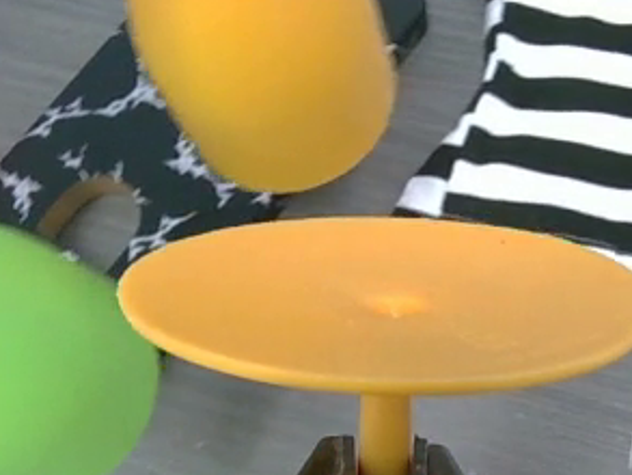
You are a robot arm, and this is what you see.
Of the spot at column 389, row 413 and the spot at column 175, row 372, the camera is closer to the spot at column 389, row 413.
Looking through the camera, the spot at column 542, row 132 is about 42.6 centimetres away.
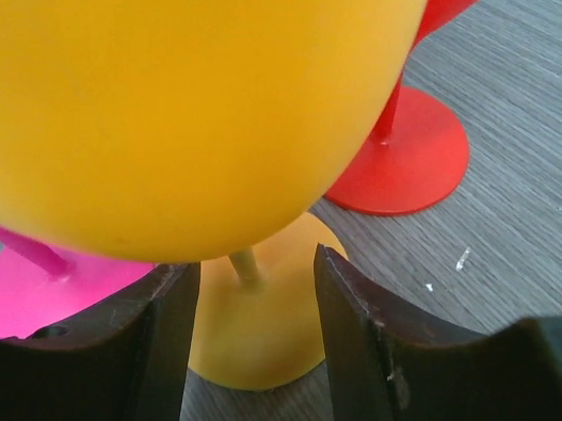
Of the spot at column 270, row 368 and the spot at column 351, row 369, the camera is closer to the spot at column 351, row 369.
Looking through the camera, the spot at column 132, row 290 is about 9.9 centimetres away.
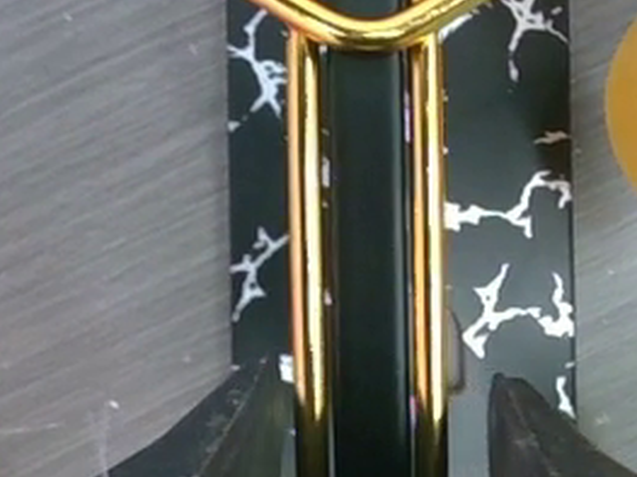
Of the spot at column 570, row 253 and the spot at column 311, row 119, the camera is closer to the spot at column 311, row 119.
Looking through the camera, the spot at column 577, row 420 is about 39.3 centimetres away.
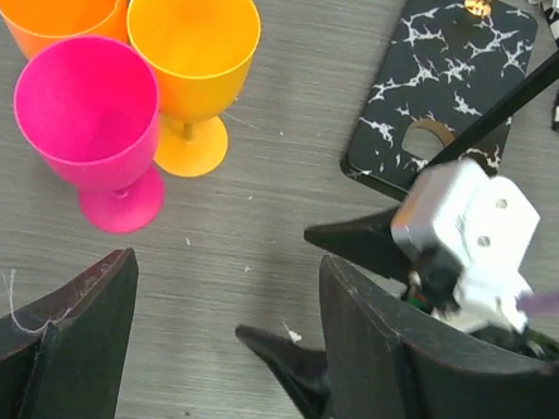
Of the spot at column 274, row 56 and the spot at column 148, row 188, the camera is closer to the spot at column 148, row 188.
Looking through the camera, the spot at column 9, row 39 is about 45.4 centimetres away.
